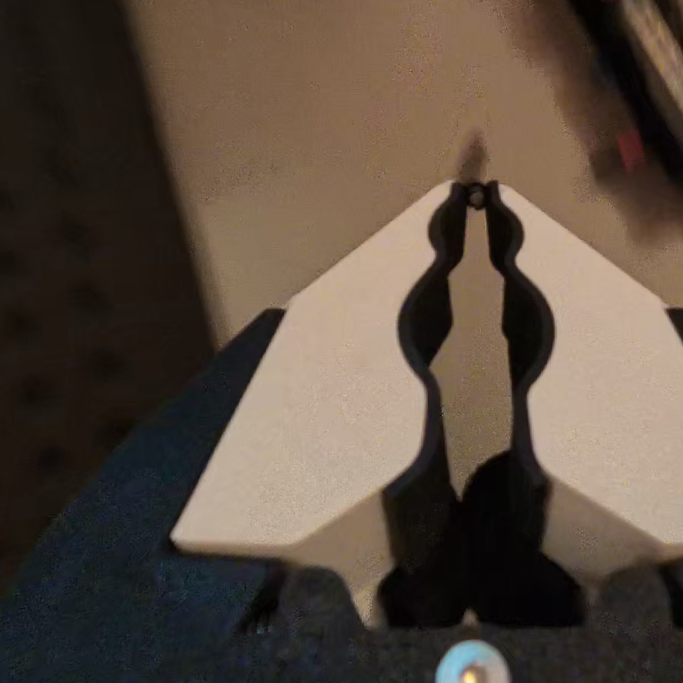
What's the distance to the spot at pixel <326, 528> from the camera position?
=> 2.8in.
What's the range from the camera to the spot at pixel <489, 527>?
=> 8.6in.
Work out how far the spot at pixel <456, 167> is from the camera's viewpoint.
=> 8.8in.
